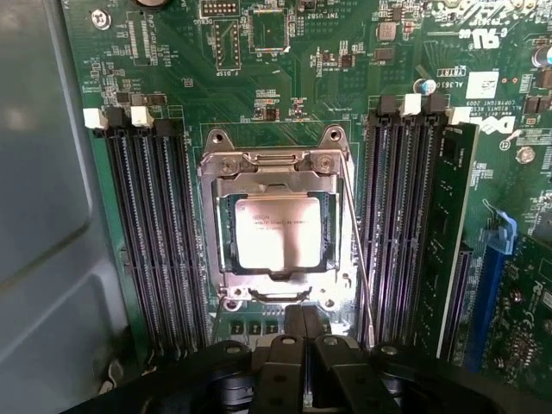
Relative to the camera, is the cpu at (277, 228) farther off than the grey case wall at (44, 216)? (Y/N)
Y

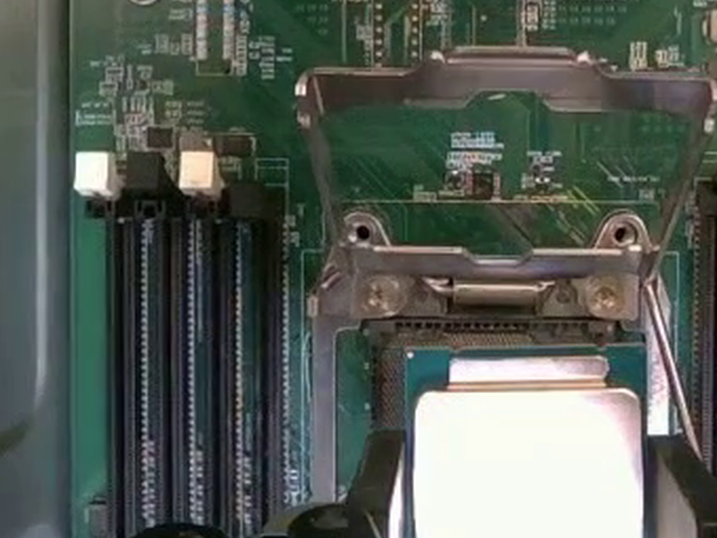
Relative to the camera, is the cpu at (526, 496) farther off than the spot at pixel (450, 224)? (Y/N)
N

